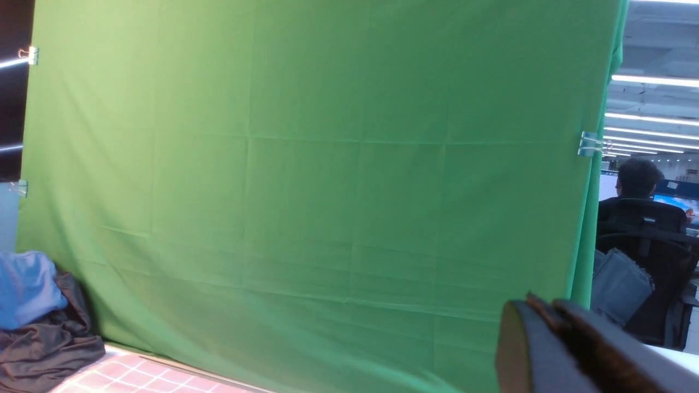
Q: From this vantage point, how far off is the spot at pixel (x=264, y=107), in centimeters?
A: about 74.1cm
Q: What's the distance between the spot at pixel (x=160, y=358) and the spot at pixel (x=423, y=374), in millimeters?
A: about 468mm
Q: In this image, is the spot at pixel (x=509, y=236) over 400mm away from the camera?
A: yes
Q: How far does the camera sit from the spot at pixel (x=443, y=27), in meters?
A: about 0.657m
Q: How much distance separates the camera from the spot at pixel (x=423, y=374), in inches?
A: about 28.5in
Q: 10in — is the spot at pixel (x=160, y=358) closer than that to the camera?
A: no
